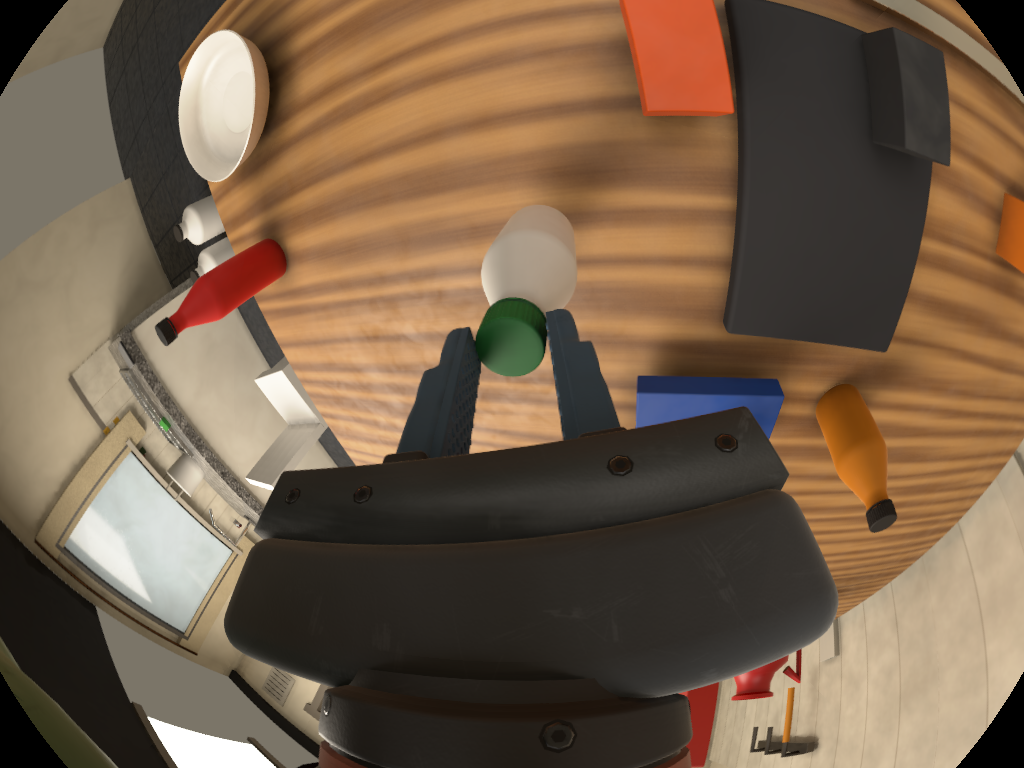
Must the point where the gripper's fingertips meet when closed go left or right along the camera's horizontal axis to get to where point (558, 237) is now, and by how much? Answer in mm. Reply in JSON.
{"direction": "right", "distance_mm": 28}

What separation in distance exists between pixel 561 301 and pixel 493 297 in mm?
40

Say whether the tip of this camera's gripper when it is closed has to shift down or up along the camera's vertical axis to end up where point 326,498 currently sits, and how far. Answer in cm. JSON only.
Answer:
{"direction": "down", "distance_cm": 4.4}

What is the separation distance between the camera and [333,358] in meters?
0.544

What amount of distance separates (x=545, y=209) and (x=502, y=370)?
6.39 inches

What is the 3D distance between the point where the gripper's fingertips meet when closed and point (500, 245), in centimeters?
7.2

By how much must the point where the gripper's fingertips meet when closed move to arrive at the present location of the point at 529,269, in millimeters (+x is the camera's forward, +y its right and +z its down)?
(21, 9, -38)

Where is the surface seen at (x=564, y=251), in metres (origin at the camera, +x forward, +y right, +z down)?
(0.192, 0.030, -0.076)

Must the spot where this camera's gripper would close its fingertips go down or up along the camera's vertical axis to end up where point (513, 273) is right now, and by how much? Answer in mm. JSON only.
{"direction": "up", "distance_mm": 36}

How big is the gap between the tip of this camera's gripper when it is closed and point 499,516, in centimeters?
10.4

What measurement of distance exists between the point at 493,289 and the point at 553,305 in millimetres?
32

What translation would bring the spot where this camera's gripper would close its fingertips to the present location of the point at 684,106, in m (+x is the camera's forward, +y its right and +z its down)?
(0.005, 0.109, -0.156)

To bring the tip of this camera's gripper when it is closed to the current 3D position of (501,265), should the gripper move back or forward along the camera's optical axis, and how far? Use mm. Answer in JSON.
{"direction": "forward", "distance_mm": 29}

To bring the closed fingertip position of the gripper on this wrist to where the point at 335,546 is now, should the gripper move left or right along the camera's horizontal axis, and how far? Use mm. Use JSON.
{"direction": "left", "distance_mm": 33}

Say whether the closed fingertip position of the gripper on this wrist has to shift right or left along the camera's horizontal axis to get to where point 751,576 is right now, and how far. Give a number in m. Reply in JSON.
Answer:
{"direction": "right", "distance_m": 0.033}

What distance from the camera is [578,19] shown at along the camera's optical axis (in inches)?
7.00

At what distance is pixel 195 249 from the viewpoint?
1777 mm

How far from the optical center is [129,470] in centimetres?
175.2

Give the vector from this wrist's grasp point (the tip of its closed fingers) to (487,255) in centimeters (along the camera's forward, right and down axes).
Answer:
(4.8, -1.5, -5.6)

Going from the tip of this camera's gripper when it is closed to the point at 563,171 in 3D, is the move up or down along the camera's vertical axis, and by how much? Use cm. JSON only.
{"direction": "up", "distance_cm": 17.2}
